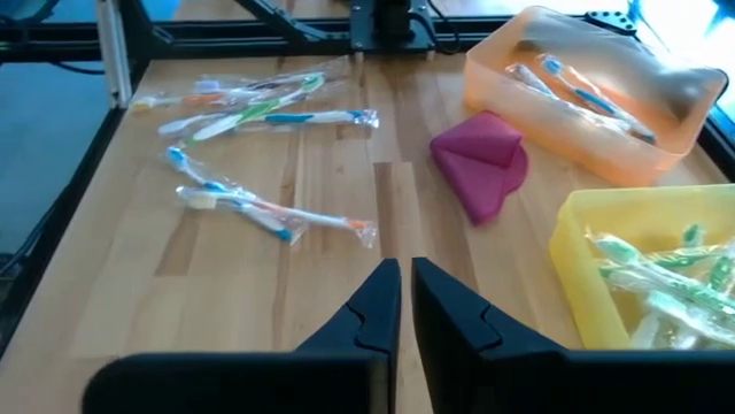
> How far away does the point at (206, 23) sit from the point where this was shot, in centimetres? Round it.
Somewhere near 57 centimetres.
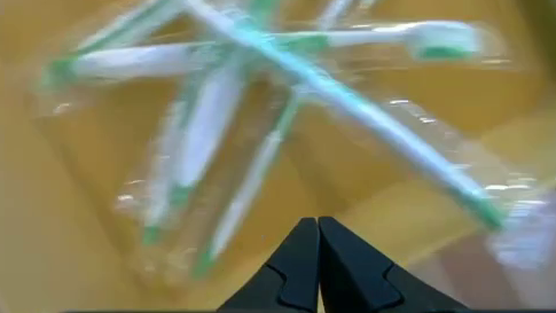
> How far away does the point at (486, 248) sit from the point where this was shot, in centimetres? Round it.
Somewhere near 19 centimetres.
